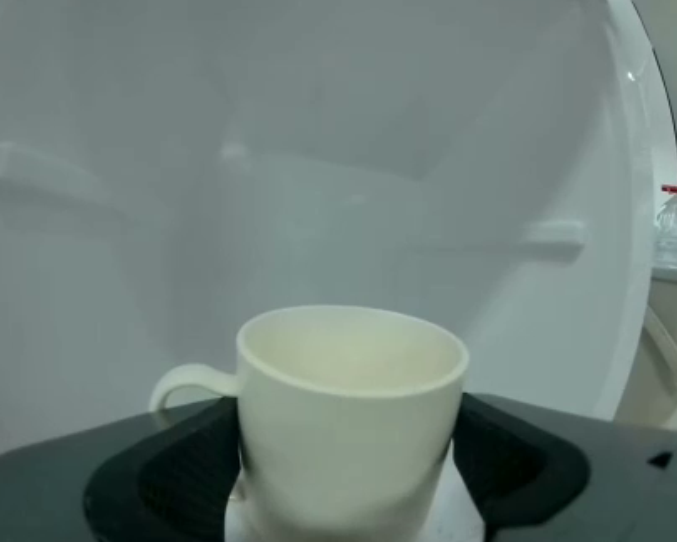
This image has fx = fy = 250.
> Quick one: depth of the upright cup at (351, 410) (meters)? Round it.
0.06 m.
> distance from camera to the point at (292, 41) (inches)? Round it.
7 in.
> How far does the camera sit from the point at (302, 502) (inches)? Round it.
3 in.
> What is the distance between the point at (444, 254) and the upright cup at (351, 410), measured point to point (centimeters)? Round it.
19 cm.
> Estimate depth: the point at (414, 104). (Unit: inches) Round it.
8 in.
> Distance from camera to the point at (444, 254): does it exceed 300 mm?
No.
